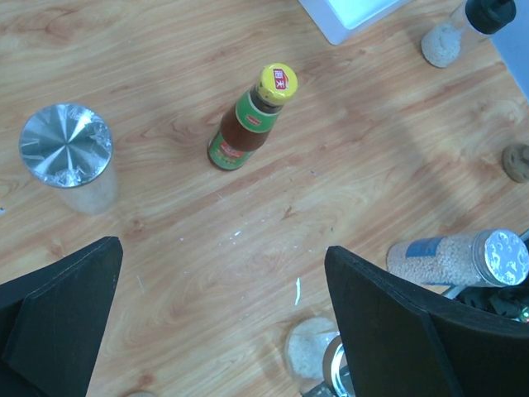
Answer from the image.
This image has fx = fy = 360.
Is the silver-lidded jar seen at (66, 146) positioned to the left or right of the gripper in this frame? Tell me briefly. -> The silver-lidded jar seen at (66, 146)? left.
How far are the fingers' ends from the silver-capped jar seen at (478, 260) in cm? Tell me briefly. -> The silver-capped jar seen at (478, 260) is 33.3 cm away.
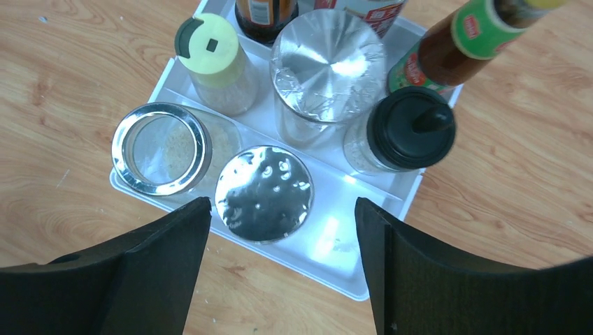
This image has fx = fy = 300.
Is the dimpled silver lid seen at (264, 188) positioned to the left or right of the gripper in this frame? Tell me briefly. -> The dimpled silver lid seen at (264, 188)? left.
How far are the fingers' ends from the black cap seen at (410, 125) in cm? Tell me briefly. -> The black cap seen at (410, 125) is 12.4 cm away.
